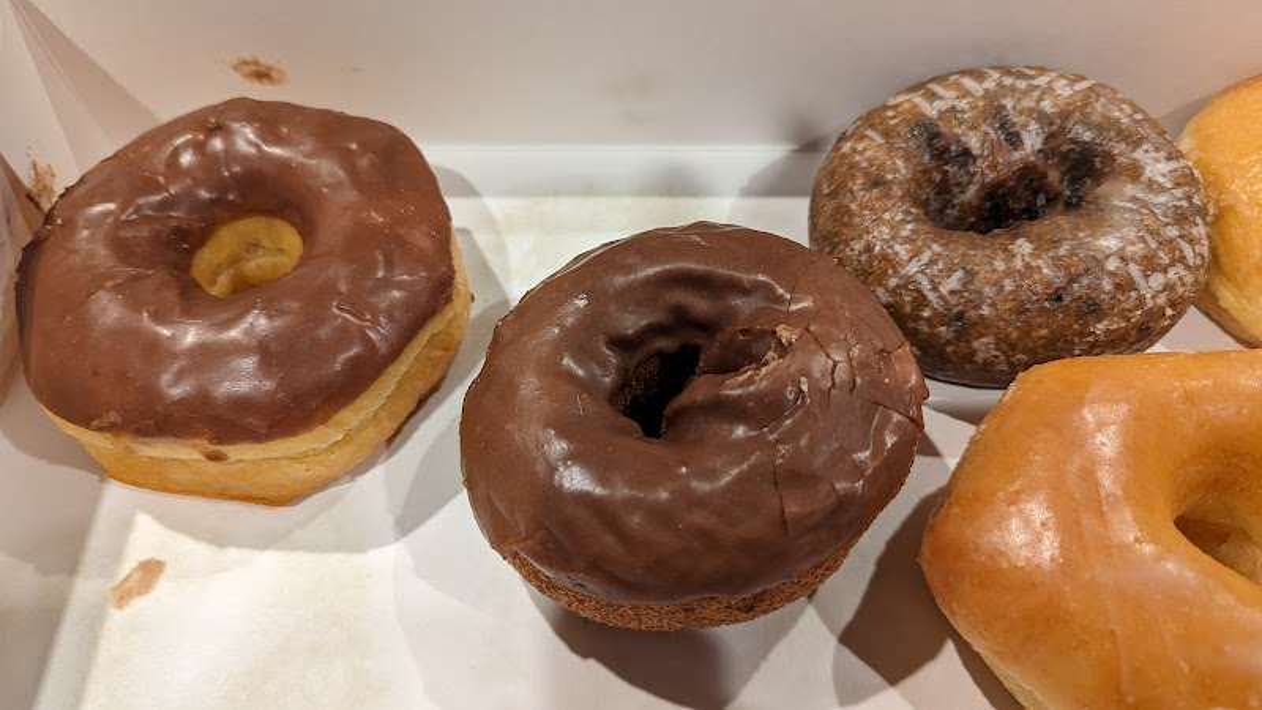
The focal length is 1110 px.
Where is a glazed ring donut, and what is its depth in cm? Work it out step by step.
Pixel: (688, 428)
Endpoints: (470, 494), (912, 358)
Span in the image = √((912 − 470)² + (494 − 358)²) = 462 px
Physical span ≈ 8.3 cm
Depth = focal length × physical span / span in the image = 1110 × 8.3 / 462 = 19.9 cm
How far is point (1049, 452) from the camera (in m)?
0.204
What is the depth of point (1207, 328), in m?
0.265
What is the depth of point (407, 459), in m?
0.257
